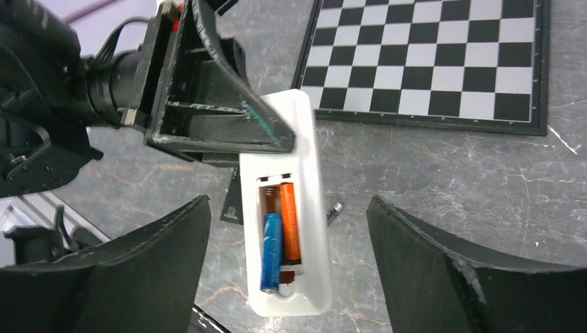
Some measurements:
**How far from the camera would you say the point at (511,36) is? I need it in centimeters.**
Around 36.7 cm.

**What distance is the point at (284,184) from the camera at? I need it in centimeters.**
Around 17.3 cm.

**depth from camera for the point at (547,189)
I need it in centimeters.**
Around 32.3 cm.

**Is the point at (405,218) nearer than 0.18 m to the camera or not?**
Yes.

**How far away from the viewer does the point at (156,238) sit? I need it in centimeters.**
Around 9.1 cm.

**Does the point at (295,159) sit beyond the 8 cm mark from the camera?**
Yes.

